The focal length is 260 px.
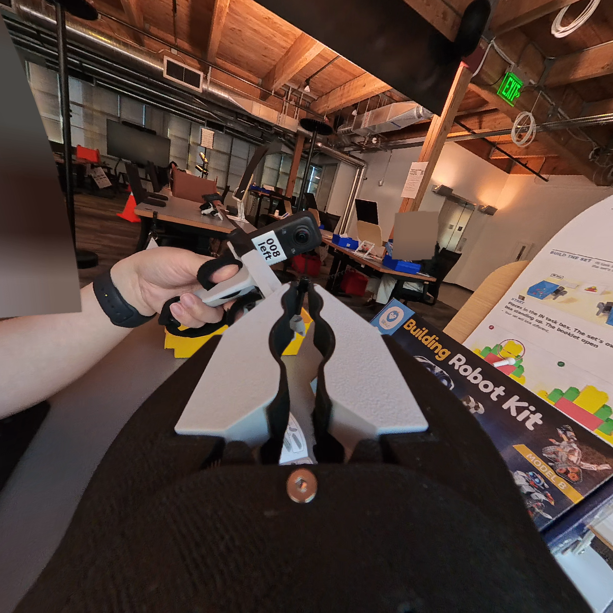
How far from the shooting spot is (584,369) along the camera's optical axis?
11.30 inches

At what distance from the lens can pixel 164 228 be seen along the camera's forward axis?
1765 millimetres

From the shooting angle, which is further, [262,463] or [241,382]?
[262,463]

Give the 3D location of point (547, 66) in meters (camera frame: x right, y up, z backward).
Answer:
(3.027, 3.015, -3.228)

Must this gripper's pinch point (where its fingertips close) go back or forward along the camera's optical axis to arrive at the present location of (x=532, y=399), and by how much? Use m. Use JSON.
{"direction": "forward", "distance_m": 0.092}

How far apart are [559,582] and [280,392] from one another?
0.202ft

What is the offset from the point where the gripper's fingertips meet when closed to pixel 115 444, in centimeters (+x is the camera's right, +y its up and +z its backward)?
(-4.4, -4.6, 9.2)

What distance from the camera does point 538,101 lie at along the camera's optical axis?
3.429 metres

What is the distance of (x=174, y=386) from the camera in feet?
0.247

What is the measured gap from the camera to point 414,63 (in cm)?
262.4

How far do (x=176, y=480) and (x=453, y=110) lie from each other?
416.8 centimetres

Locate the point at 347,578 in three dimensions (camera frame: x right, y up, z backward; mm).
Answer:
(6, -42, -40)

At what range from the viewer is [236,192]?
2062 mm

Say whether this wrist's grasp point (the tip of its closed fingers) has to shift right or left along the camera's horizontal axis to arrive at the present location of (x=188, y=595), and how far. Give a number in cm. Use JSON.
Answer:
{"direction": "left", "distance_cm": 1.6}

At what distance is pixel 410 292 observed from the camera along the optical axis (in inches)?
110.91

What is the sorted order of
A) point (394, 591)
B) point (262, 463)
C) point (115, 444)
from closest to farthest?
point (394, 591)
point (115, 444)
point (262, 463)

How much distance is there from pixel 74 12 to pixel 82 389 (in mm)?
3006

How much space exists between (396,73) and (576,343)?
3.392 meters

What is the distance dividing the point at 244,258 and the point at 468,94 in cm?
555.3

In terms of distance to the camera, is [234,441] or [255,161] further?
[255,161]

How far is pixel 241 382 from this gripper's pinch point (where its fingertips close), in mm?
86

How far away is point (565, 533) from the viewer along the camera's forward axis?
19.1 centimetres

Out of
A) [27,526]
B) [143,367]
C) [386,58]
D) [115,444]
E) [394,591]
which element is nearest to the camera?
[394,591]

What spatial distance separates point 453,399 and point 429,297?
3.074m

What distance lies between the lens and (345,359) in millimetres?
84

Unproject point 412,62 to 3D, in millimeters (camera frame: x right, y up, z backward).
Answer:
(1080, 2484, -2617)

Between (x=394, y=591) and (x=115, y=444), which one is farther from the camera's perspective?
(x=115, y=444)
